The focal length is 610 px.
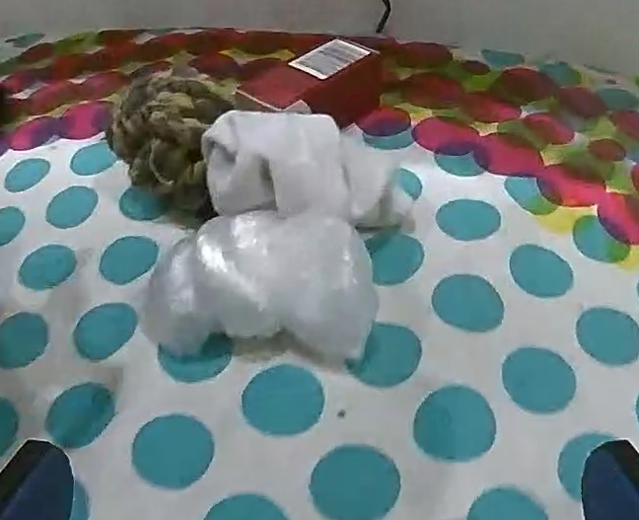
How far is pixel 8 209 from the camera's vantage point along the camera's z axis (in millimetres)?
244

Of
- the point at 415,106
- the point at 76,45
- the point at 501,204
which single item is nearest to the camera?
the point at 501,204

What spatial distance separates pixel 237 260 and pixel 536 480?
0.106m

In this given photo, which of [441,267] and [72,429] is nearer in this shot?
[72,429]

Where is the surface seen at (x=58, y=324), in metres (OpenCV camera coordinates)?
(-0.092, 0.022, 0.200)

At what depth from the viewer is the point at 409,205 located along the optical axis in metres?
0.229

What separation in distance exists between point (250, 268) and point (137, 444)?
0.062 m

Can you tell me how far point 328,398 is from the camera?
176mm

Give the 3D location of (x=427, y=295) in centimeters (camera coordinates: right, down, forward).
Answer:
(3.6, 1.2, 20.1)

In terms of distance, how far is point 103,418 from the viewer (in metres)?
0.174

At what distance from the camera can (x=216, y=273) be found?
17.4 cm

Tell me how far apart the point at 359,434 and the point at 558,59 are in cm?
25.4

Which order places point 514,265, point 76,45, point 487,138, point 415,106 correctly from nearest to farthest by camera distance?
point 514,265, point 487,138, point 415,106, point 76,45

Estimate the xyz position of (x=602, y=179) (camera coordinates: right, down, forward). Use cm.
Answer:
(12.0, -3.5, 23.7)

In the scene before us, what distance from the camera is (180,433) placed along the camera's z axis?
0.558 feet

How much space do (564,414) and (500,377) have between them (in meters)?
0.023

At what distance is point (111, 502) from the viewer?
155 mm

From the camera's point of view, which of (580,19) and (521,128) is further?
(580,19)

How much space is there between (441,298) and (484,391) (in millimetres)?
37

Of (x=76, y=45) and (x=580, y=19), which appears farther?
(x=76, y=45)

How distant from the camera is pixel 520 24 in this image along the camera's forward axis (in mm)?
309

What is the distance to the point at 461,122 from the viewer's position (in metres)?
0.268

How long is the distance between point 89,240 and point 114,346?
2.19 inches
